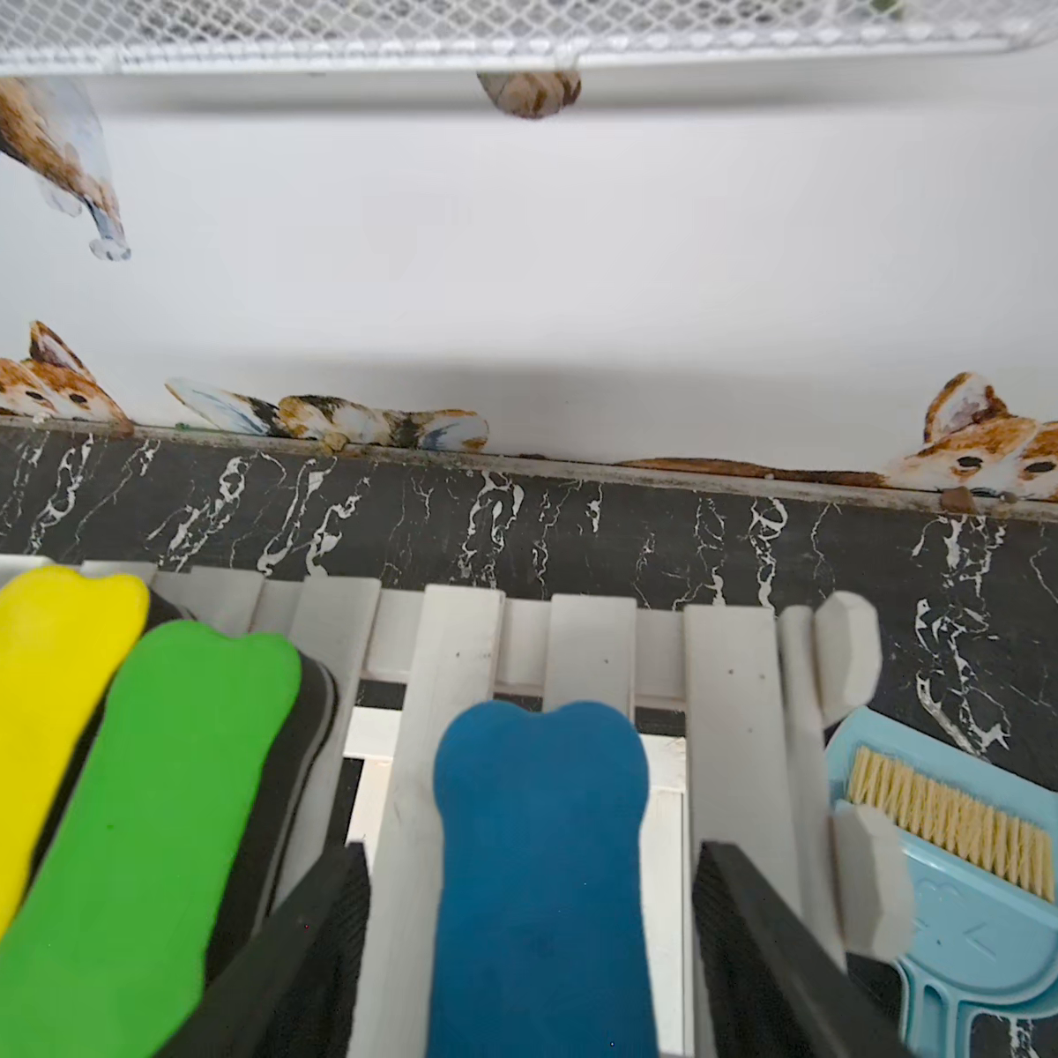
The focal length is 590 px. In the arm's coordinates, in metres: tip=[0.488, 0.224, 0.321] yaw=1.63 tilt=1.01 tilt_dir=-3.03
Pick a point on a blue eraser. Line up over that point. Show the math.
Blue eraser: pixel (537, 787)
Going straight down, the gripper lands at: (536, 874)
Gap right in the image ≈ 0.000 m
Gap up in the image ≈ 0.013 m
Image right, in the arm's axes = (cos(yaw), sin(yaw)) = (cos(1.63), sin(1.63)) = (-0.059, 0.998)
Image up, in the arm's axes = (-sin(yaw), cos(yaw)) = (-0.998, -0.059)
Move = gap right * image right + gap up * image up = 0.000 * (-0.059, 0.998) + 0.013 * (-0.998, -0.059) = (-0.013, -0.001) m
Goal = tip + move = (0.488, 0.224) + (-0.013, -0.001) = (0.475, 0.223) m
Length of the move = sqrt((-0.013)^2 + (-0.001)^2) = 0.013 m
Lined up to begin with (within 0.02 m)? 0.013 < 0.02, so yes
